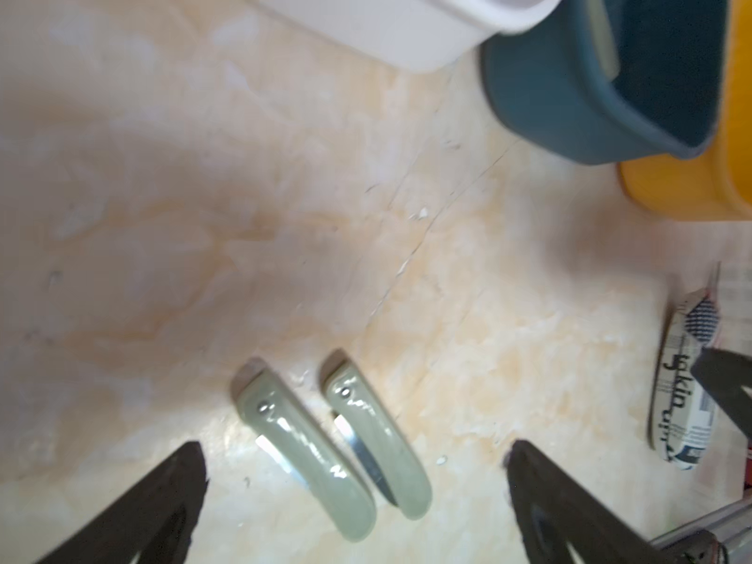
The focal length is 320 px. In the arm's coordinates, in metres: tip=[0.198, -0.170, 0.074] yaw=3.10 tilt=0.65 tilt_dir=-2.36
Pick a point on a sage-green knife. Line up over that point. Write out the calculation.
Sage-green knife: at (294, 441)
Spot straight below the gripper: (293, 391)
Error right in the picture ≈ -0.001 m
Error up in the picture ≈ -0.020 m
Picture right, in the arm's axes = (cos(yaw), sin(yaw)) = (cos(3.10), sin(3.10)) = (-0.999, 0.042)
Picture up, in the arm's axes = (-sin(yaw), cos(yaw)) = (-0.042, -0.999)
Move = error right × picture right + error up × picture up = -0.001 × (-0.999, 0.042) + (-0.020) × (-0.042, -0.999) = (0.002, 0.020) m
New position = tip + move = (0.198, -0.170) + (0.002, 0.020) = (0.200, -0.150) m
Distance to move = √(0.002² + 0.020²) = 0.02010 m
Lined up already (within 0.02 m)? 0.02010 ≥ 0.02, so no
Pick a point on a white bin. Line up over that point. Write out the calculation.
White bin: at (417, 34)
Spot straight below the gripper: (293, 391)
Error right in the picture ≈ 0.042 m
Error up in the picture ≈ 0.146 m
Picture right, in the arm's axes = (cos(yaw), sin(yaw)) = (cos(3.10), sin(3.10)) = (-0.999, 0.042)
Picture up, in the arm's axes = (-sin(yaw), cos(yaw)) = (-0.042, -0.999)
Move = error right × picture right + error up × picture up = 0.042 × (-0.999, 0.042) + 0.146 × (-0.042, -0.999) = (-0.048, -0.144) m
New position = tip + move = (0.198, -0.170) + (-0.048, -0.144) = (0.150, -0.314) m
Distance to move = √((-0.048)² + (-0.144)²) = 0.152 m
Lined up already (within 0.02 m)? 0.152 ≥ 0.02, so no
